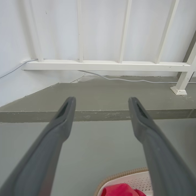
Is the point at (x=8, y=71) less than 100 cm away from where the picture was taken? yes
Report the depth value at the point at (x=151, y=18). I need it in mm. 752 mm
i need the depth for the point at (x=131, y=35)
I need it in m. 0.804 m
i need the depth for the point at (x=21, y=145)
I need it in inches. 22.1 in
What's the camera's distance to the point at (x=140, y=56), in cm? 90.1 cm
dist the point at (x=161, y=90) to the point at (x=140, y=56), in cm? 27.0 cm
